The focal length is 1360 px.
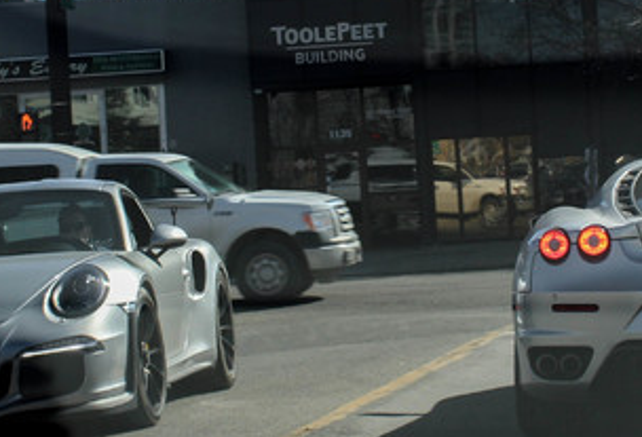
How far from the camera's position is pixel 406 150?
2988cm

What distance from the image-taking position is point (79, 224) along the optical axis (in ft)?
26.7

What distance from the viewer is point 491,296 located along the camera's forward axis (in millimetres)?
15959

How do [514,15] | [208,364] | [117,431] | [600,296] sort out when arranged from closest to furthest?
[600,296]
[117,431]
[208,364]
[514,15]

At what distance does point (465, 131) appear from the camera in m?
29.7

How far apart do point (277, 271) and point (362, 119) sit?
14.1 m

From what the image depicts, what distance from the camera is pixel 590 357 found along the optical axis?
606cm

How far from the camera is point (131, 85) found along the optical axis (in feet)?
101

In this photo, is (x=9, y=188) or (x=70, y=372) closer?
(x=70, y=372)

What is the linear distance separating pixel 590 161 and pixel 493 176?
2671 mm

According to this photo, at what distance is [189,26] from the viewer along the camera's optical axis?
99.7ft

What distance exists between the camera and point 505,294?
1608 cm

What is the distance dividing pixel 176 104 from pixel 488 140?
6990 millimetres

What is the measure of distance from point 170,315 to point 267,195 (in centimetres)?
866

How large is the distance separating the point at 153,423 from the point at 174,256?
135cm

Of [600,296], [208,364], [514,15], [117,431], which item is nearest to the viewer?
[600,296]

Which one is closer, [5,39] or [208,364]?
[208,364]

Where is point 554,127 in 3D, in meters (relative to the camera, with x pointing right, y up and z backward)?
(5.09, 1.98, -29.49)

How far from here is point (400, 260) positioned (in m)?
25.9

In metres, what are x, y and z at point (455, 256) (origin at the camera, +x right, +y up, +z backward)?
(2.57, -0.73, -26.02)

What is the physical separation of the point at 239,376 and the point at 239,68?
68.3 feet

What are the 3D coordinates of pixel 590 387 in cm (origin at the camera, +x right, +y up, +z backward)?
(122, -76, -615)

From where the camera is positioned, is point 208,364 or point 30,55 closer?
point 208,364
